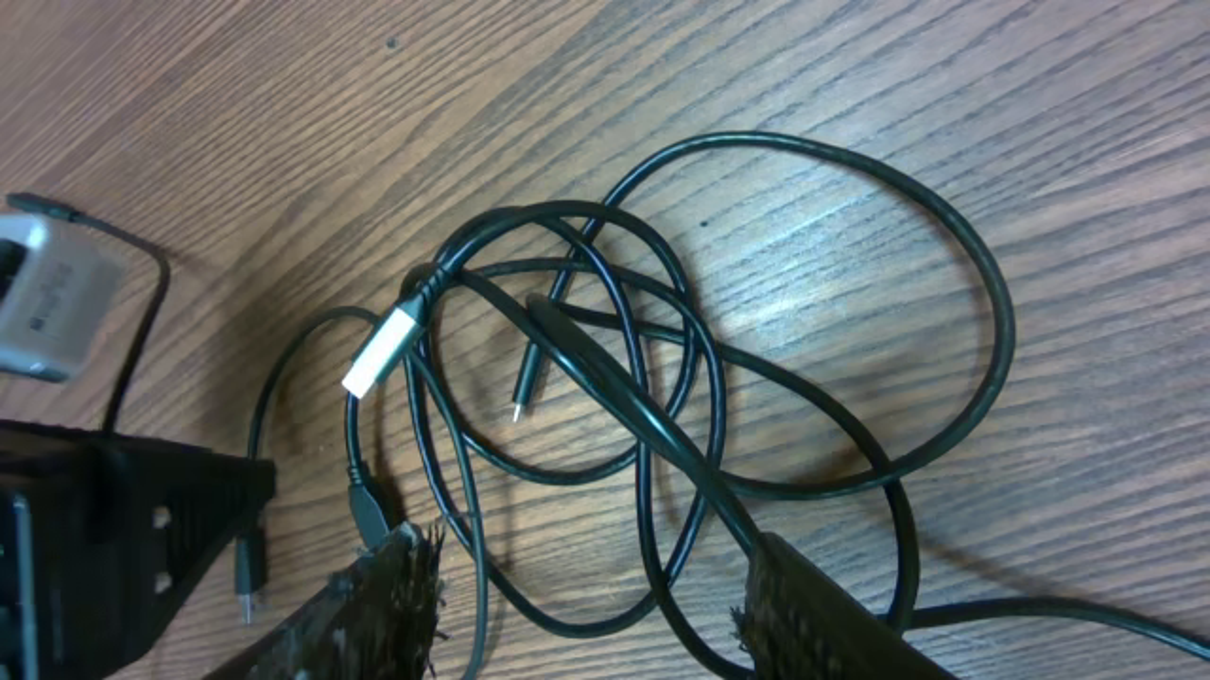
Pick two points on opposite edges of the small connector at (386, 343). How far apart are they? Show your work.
Actual span ≈ 3.3 cm
Opposite edges: (346, 389), (423, 303)
Apparent span = sqrt((423 - 346)^2 + (389 - 303)^2) = 115 px
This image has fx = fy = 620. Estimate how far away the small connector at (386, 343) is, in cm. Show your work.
Depth = focal length * actual span / apparent span = 620 * 3.3 / 115 = 17.8 cm
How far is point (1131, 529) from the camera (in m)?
0.17
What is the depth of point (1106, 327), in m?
0.17
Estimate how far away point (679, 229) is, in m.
0.21
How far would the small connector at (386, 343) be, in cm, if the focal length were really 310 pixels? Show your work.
Depth = focal length * actual span / apparent span = 310 * 3.3 / 115 = 8.9 cm
